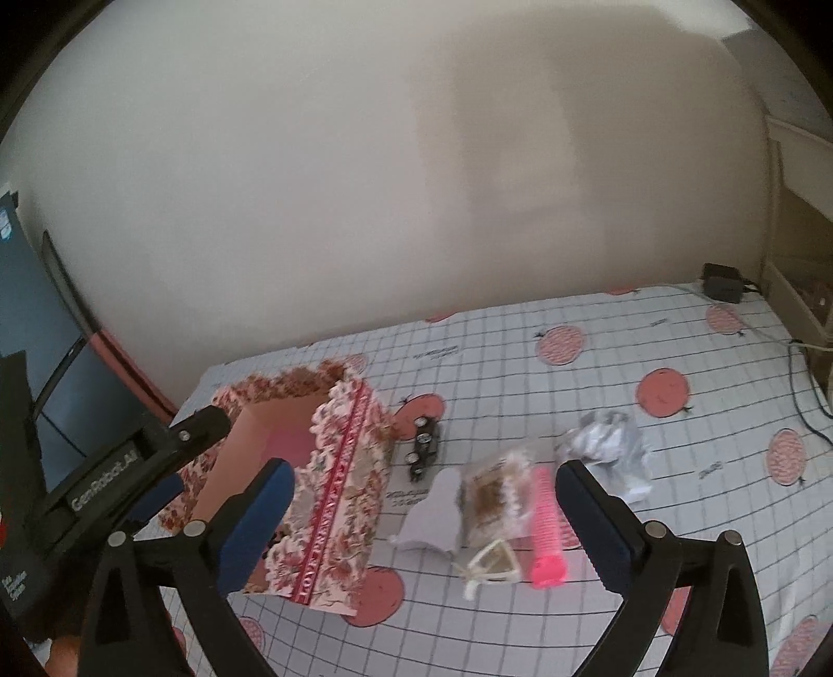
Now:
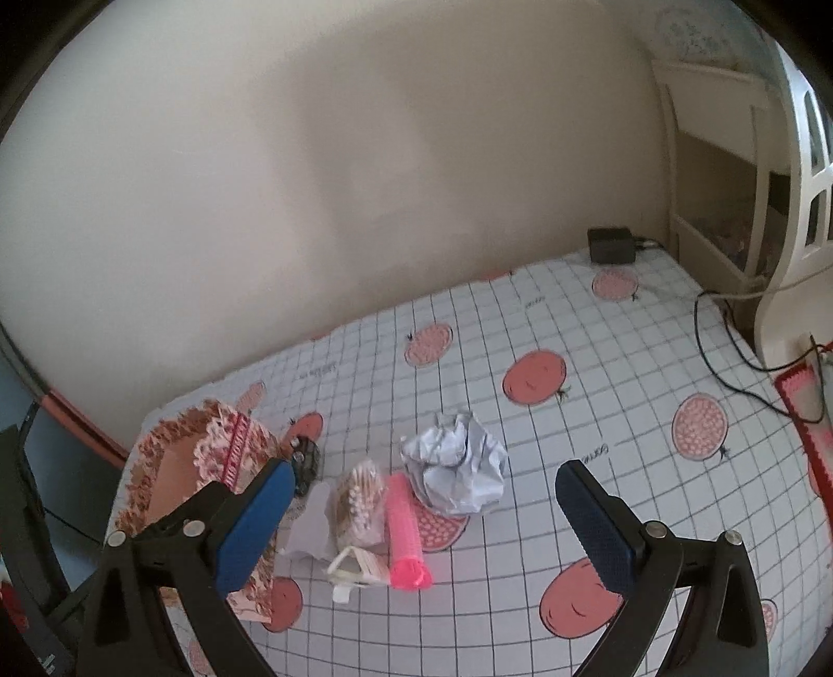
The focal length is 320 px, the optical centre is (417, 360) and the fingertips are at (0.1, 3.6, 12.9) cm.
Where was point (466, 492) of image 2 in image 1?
[625, 490]
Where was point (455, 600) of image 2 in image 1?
[584, 598]
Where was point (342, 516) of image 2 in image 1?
[486, 506]
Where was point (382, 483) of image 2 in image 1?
[529, 474]
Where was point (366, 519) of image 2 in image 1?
[517, 512]
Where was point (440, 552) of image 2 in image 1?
[576, 550]
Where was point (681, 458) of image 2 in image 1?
[772, 481]
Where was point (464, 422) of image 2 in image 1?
[622, 422]
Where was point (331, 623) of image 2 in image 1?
[438, 620]
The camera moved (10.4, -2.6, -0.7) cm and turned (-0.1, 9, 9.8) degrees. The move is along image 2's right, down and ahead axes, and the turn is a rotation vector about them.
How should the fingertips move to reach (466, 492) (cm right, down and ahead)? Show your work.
Same point in image 1: (625, 490)
Lens distortion: too large to triangulate
Depth ≈ 22.4 cm
Right of the camera ≈ 3.7 cm
Down from the camera ≈ 10.0 cm
From the fingertips = (right, down, depth) − fingertips = (3.7, 10.0, 22.4) − (0.1, 3.6, 12.9) = (3.6, 6.4, 9.5) cm
Would closing now pinch that exact spot? no
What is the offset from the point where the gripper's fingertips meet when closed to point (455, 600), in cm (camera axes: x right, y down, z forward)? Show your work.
Same point in image 1: (584, 598)
Lens distortion: too large to triangulate
Depth ≈ 20.5 cm
Right of the camera ≈ 3.1 cm
Down from the camera ≈ 19.5 cm
From the fingertips = (right, down, depth) − fingertips = (3.1, 19.5, 20.5) − (0.1, 3.6, 12.9) = (3.0, 15.9, 7.6) cm
Would closing now pinch that exact spot? no
